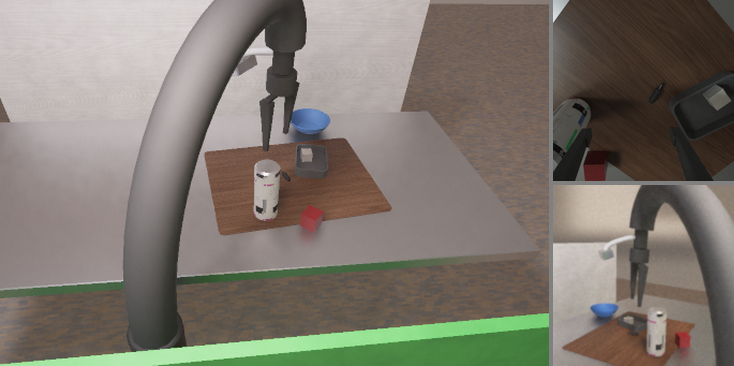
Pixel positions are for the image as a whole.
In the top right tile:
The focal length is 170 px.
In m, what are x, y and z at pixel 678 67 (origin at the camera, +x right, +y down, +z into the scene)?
(0.056, -0.037, 0.278)

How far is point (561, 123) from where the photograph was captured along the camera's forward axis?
0.200 m

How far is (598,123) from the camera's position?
298 millimetres

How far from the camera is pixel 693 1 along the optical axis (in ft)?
0.816

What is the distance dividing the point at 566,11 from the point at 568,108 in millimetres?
138

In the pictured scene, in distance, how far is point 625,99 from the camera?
28.8cm

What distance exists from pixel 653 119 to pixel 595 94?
0.364 ft

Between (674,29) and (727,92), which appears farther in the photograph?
(727,92)

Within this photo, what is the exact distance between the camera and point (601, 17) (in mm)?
243

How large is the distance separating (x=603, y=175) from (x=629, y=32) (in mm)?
241

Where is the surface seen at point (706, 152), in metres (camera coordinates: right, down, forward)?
(0.121, 0.119, 0.337)

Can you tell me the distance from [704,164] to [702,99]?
14.1cm

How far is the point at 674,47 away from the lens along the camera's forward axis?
26.7 centimetres

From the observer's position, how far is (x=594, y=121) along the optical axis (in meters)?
0.296

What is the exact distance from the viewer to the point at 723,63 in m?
0.282

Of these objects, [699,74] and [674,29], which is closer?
[674,29]
